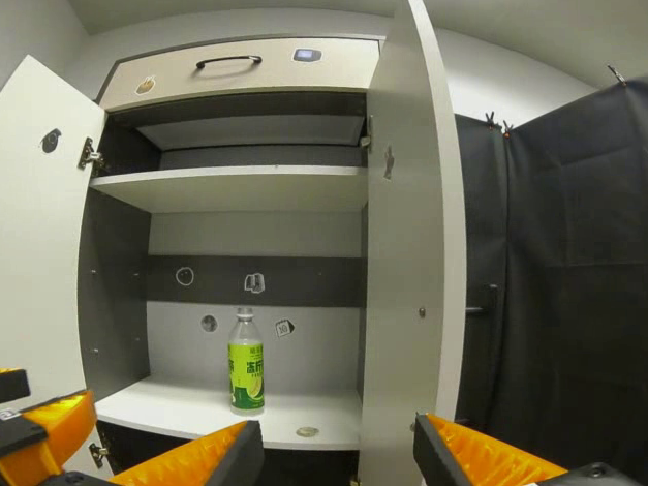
**Question:** More than 500 millimetres between the camera and the surface at <174, 224>?
**Answer:** Yes.

**Question:** dist the surface at <211, 42> to the surface at <174, 224>? Roughly is fine. Say it as you would aloud.
**Answer:** Four hundred seventy-three millimetres.

**Question:** Checking: how far is the surface at <66, 350> from my camera right now? Roughly is fine. Say it as you would aloud.
**Answer:** Three hundred seventy-one millimetres.

**Question:** what depth is the surface at <485, 429> at
Roughly is fine. Say it as you would aloud.
**Answer:** Nine hundred eighty-six millimetres.

**Question:** What distance separates the surface at <66, 350> from the surface at <255, 183>? Roughly is fine. Say it as you would aloud.
**Answer:** Four hundred thirty-four millimetres.

**Question:** Work out how far the surface at <255, 183> is from the camera's viewpoint. Roughly is fine. Say it as you would aloud.
**Answer:** Five hundred thirty millimetres.

**Question:** What is the distance between the camera and the surface at <113, 471>? Roughly is fine. Say it as you would aloud.
**Answer:** Three hundred eighty-six millimetres.

